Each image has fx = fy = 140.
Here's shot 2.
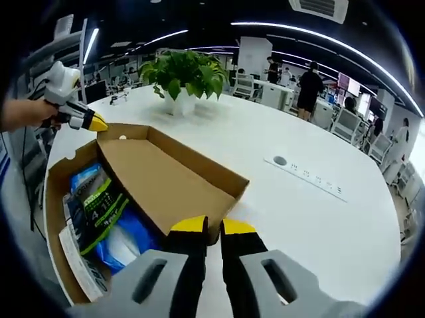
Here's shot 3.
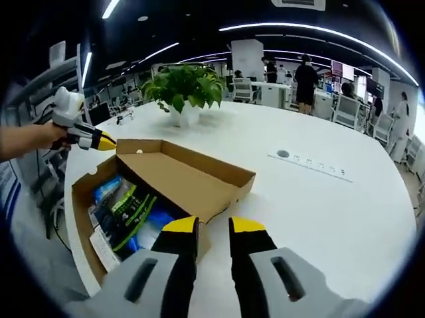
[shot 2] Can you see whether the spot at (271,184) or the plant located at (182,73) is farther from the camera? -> the plant located at (182,73)
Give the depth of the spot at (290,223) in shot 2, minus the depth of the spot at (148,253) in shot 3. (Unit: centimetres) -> 15 centimetres
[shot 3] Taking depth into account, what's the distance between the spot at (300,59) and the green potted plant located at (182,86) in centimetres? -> approximately 610 centimetres
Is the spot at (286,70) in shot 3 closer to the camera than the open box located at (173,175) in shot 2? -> no
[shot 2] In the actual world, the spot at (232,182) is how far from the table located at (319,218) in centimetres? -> approximately 21 centimetres
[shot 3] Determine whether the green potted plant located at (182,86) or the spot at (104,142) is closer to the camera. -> the spot at (104,142)
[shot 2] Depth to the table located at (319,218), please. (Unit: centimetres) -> approximately 21 centimetres
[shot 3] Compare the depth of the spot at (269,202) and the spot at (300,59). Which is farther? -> the spot at (300,59)
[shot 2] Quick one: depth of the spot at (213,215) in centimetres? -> approximately 17 centimetres
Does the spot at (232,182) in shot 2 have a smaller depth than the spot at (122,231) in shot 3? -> no
